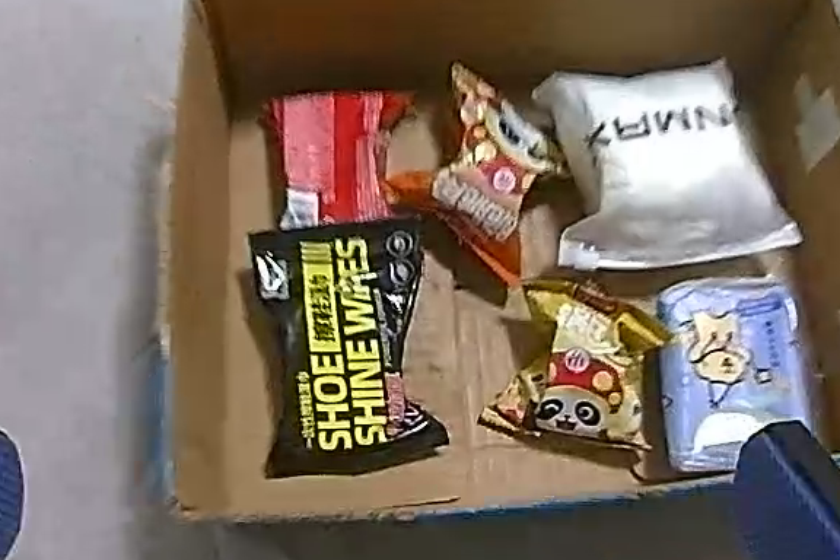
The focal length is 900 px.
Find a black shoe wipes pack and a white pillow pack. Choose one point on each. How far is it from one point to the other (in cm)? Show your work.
Black shoe wipes pack: pixel (347, 353), depth ~ 41.6 cm
White pillow pack: pixel (668, 171), depth ~ 43.1 cm
Offset in the image plane ~ 18.1 cm
Depth offset = 43.1 - 41.6 = 1.5 cm
Distance = sqrt(offset in the image plane**2 + depth offset**2) = sqrt(18.1**2 + 1.5**2) = 18.2 cm
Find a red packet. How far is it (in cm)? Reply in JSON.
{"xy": [333, 149], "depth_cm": 46.2}
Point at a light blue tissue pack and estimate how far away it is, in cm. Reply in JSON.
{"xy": [734, 368], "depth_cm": 41.3}
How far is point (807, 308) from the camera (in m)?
0.457
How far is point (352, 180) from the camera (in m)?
0.452
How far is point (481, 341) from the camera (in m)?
0.452
